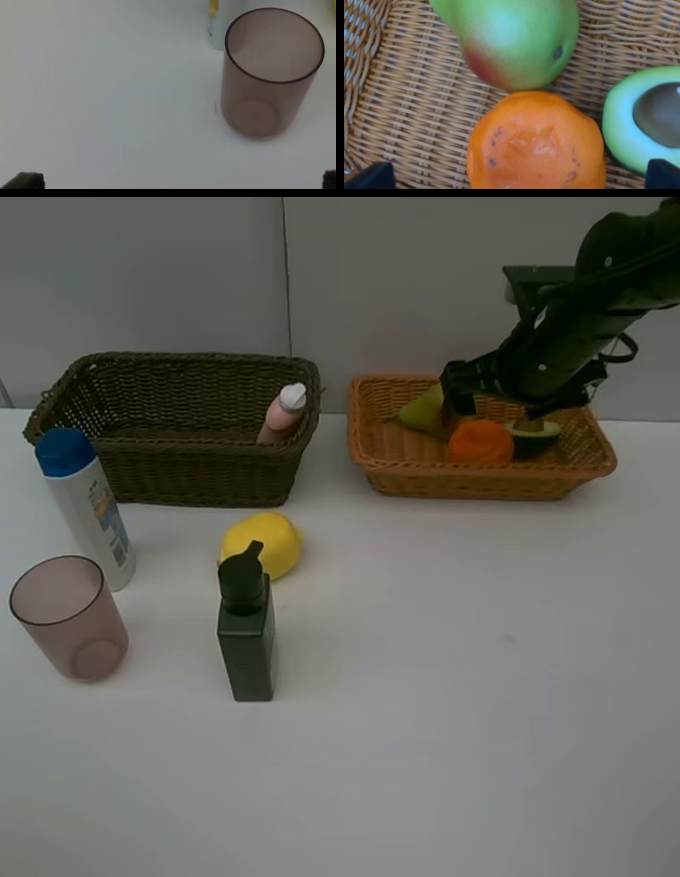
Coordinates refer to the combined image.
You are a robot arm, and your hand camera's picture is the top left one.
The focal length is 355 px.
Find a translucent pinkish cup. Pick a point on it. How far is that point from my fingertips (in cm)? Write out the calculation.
Where the fingertips would meet: at (184, 180), depth ≈ 11.7 cm
Translucent pinkish cup: at (273, 73), depth ≈ 32.4 cm
Ahead = object depth - fingertip depth = 32.4 - 11.7 = 20.7 cm
Right of the fingertips ≈ 9.1 cm
Down from the fingertips ≈ -2.8 cm
Total distance = √(ahead² + right² + down²) = √(20.7² + 9.1² + (-2.8)²) = 22.8 cm
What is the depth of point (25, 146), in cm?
34.4
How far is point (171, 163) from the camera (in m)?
0.338
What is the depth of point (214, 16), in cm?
37.9
